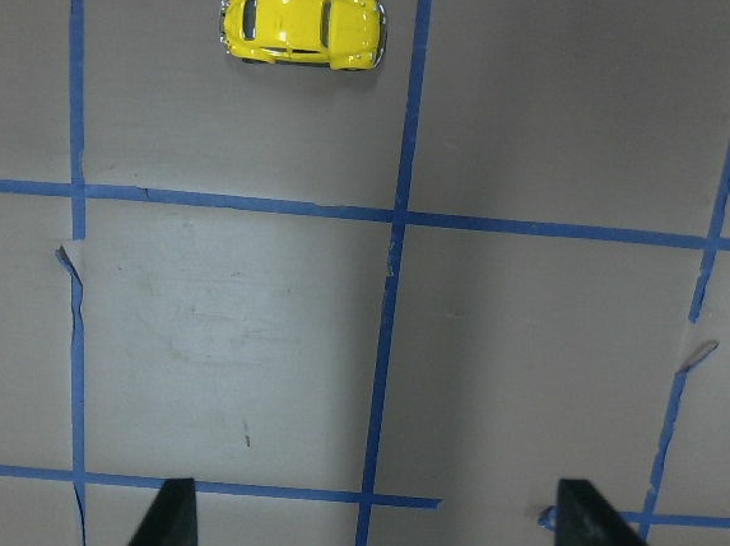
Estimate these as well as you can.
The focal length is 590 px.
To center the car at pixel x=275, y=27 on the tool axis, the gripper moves 5 centimeters left and 20 centimeters up.
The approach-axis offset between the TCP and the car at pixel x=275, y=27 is 25 centimeters.
